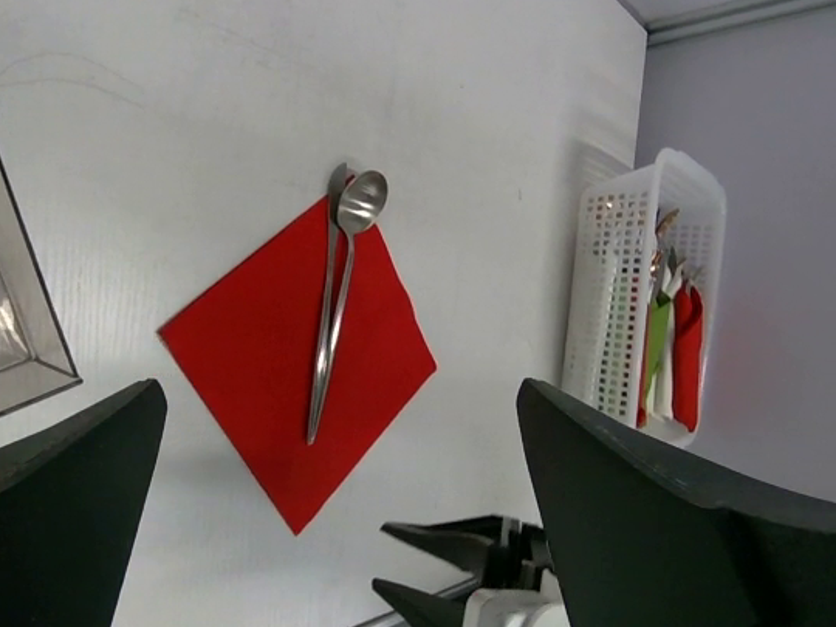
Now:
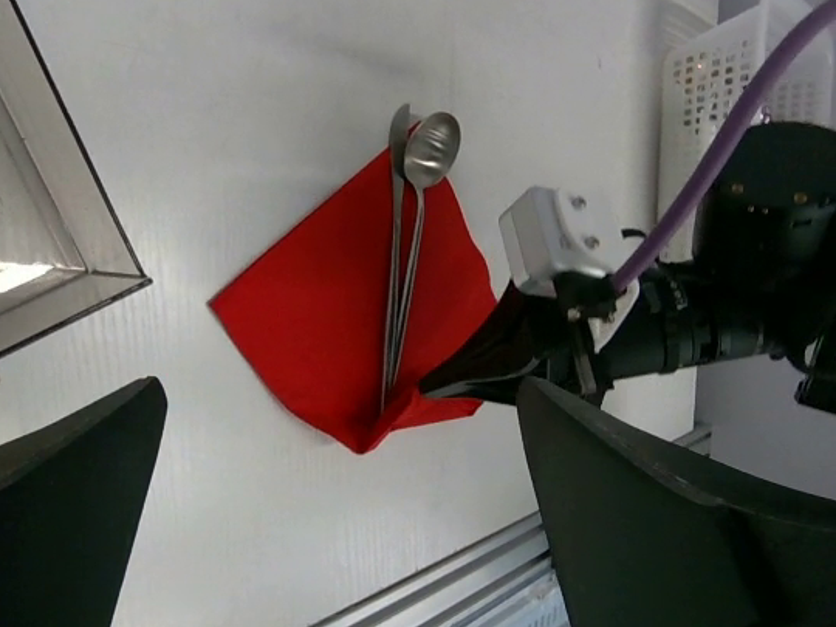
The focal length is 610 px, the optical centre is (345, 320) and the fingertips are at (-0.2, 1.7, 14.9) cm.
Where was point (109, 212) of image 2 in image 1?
[50, 313]
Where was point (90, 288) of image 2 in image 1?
[31, 376]
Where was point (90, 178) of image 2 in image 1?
[38, 285]
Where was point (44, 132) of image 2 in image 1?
[6, 242]
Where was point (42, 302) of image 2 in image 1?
out of view
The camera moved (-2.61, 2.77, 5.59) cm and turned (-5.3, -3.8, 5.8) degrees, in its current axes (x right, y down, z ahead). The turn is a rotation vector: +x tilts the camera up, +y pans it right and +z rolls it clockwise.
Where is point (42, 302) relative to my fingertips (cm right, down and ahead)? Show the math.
Match in image 1: out of view, so can't triangulate
Depth ≈ 25.6 cm
Right of the camera ≈ -12.9 cm
Down from the camera ≈ -0.8 cm
Offset = (right, down, depth) − fingertips = (-12.9, -0.8, 25.6) − (-0.2, 1.7, 14.9) = (-12.7, -2.5, 10.7) cm
Between the fingers? no
